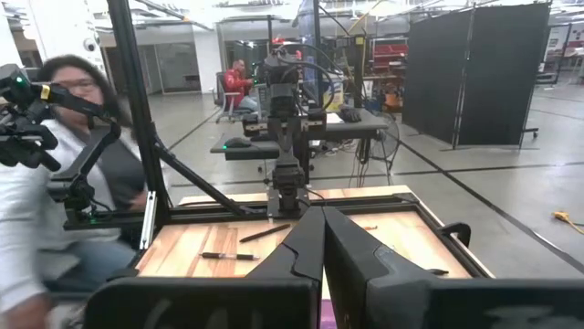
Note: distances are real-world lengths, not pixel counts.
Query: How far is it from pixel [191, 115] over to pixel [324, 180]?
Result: About 2.86 m
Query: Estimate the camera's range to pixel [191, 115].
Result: About 4.97 m
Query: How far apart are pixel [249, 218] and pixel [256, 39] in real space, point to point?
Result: About 4.25 m
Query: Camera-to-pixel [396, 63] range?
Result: About 4.85 m
